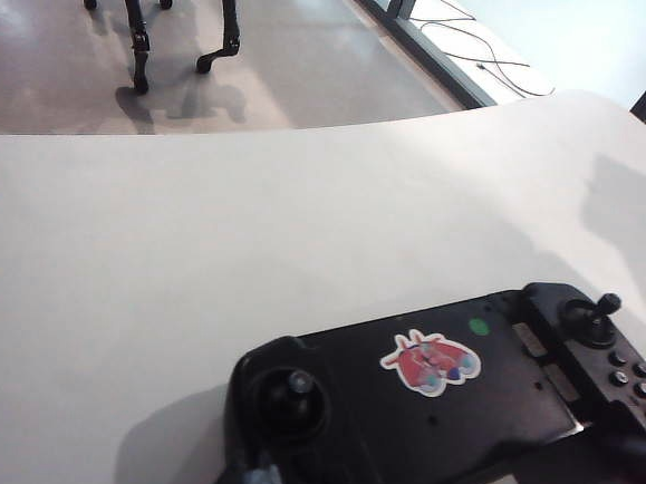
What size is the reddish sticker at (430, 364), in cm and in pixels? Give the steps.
Actual span ~ 3.7 cm
Edges: (397, 347), (464, 381)
Apparent span = sqrt((464 - 397)**2 + (381 - 347)**2) = 75 px
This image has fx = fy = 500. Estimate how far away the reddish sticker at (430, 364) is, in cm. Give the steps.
Depth = focal length * actual span / apparent span = 500 * 3.7 / 75 = 24.7 cm
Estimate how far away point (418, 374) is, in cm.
24.9
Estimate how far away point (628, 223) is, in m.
0.428
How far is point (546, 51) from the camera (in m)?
1.572
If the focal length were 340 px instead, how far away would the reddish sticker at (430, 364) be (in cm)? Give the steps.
Depth = focal length * actual span / apparent span = 340 * 3.7 / 75 = 16.8 cm
